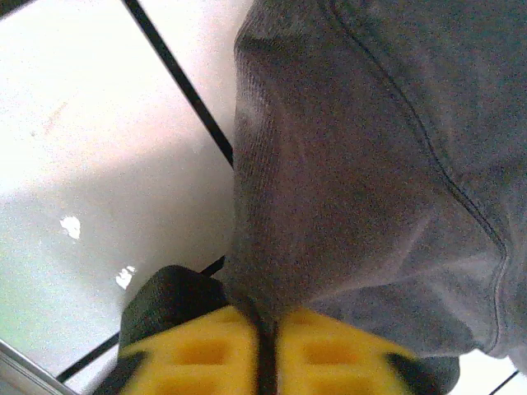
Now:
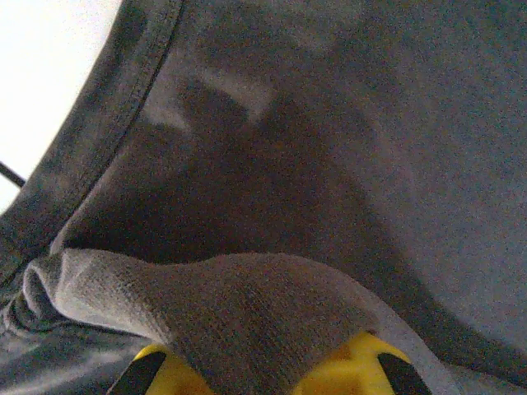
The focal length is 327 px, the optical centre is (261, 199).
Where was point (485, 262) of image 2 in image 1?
out of view
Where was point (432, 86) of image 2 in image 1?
out of view
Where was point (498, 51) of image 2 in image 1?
out of view
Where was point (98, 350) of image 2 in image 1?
out of view
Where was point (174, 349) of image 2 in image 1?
on the gripper
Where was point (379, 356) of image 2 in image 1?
on the gripper
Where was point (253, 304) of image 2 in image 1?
on the gripper
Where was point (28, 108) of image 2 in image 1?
out of view
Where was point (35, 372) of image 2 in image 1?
out of view
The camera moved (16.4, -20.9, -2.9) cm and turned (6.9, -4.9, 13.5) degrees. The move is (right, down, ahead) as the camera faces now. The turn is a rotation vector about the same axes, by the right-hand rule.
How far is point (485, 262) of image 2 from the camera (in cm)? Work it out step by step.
Same point in image 1: out of view, so can't triangulate
Depth: about 21.6 cm
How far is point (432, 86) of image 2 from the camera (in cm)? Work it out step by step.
Same point in image 1: out of view, so can't triangulate
Depth: about 19.1 cm
